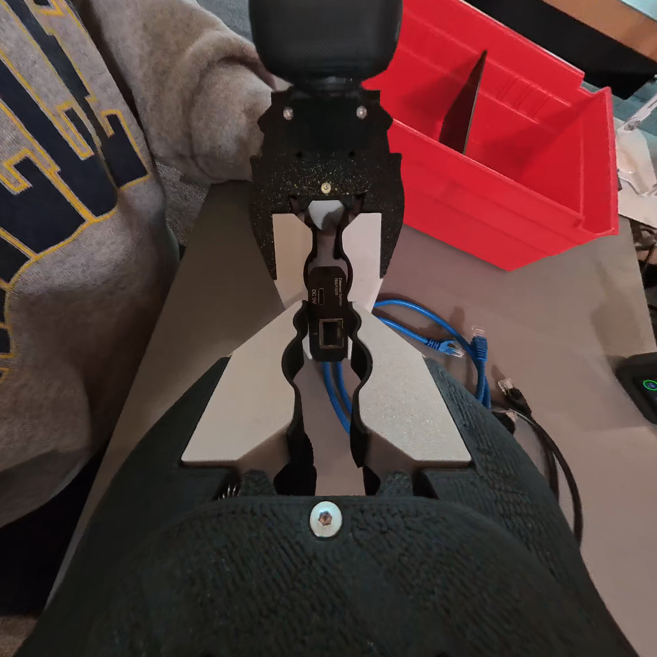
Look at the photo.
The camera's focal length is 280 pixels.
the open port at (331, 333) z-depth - 151mm
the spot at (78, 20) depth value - 143mm
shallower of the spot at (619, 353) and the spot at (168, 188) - The spot at (619, 353)
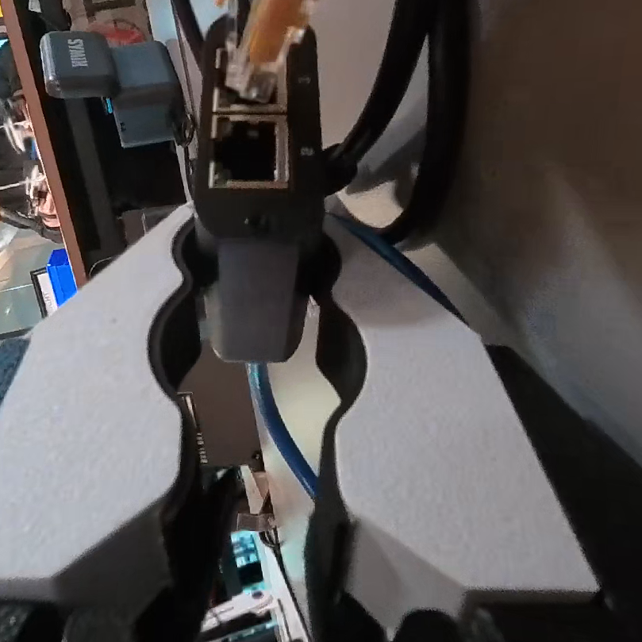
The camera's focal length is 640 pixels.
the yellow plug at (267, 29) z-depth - 97mm
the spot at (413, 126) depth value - 127mm
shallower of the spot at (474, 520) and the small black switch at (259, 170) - The spot at (474, 520)
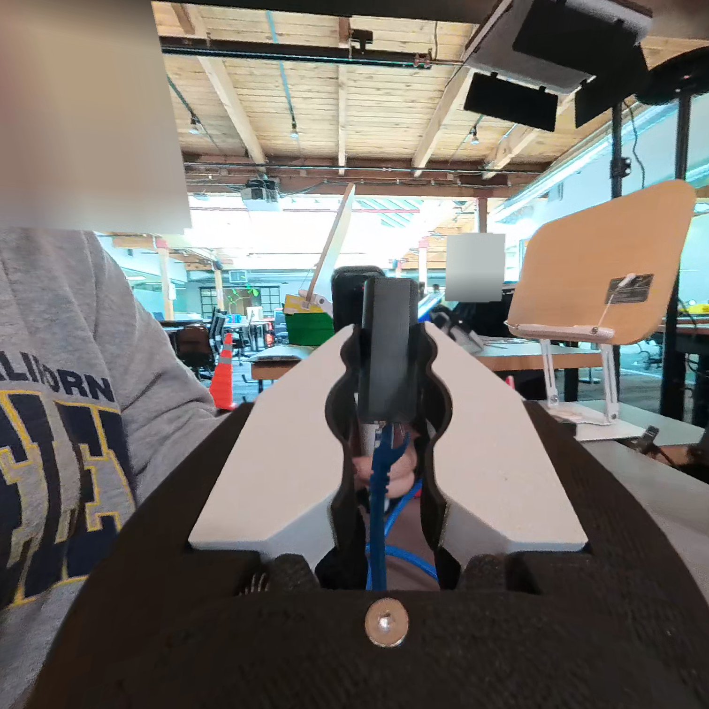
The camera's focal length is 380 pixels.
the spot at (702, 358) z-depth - 1904mm
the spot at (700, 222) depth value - 3769mm
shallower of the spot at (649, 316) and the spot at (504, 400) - The spot at (504, 400)
